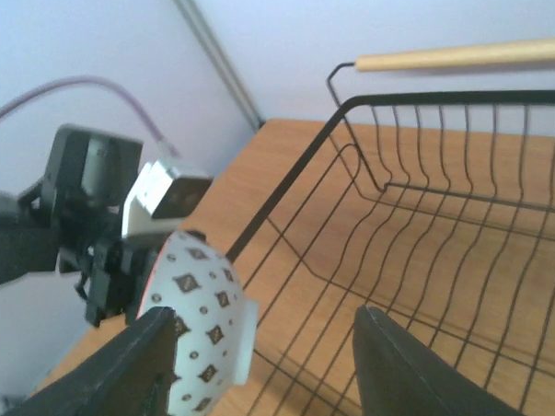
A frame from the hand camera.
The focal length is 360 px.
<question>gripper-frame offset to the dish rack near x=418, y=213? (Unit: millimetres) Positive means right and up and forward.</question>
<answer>200, -152, 350</answer>
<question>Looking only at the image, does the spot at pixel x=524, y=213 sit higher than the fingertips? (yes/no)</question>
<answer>Yes.</answer>
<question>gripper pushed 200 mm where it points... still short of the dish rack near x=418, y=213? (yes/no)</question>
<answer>Yes.</answer>
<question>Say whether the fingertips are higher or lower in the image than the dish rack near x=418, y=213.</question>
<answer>Lower.</answer>
